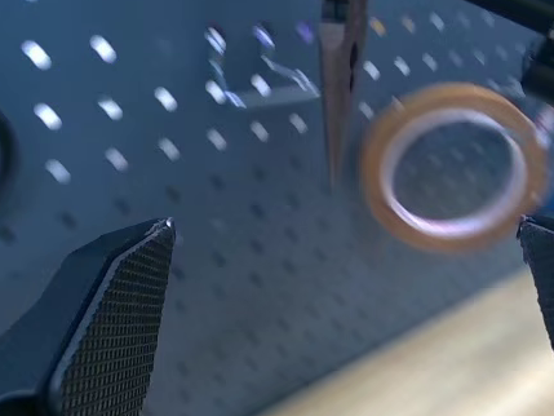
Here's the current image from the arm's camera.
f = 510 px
<question>what depth is the tape at pixel (453, 167) at
[A] 70 cm [B] 35 cm</question>
<answer>[B]</answer>
<question>farther from camera: point (448, 56) than point (120, 322)?
[A] No [B] Yes</question>
<answer>[B]</answer>
<question>depth from camera for the bare hook at pixel (301, 80)
[A] 9 cm [B] 24 cm [C] 15 cm</question>
<answer>[B]</answer>
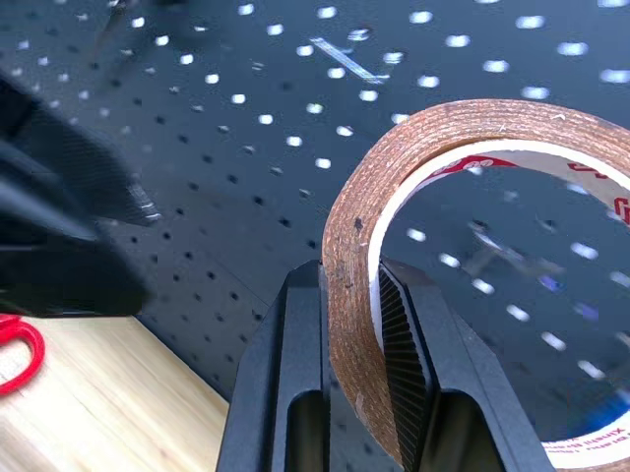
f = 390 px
<question>what depth is the pegboard at pixel (247, 118) at
[A] 23 cm [B] 32 cm</question>
<answer>[A]</answer>
<question>farther from camera: the tape at pixel (472, 226) than the table at pixel (90, 414)?
[A] No [B] Yes</question>
<answer>[A]</answer>
<question>depth from camera for point (479, 63)
[A] 17 cm [B] 9 cm</question>
<answer>[A]</answer>
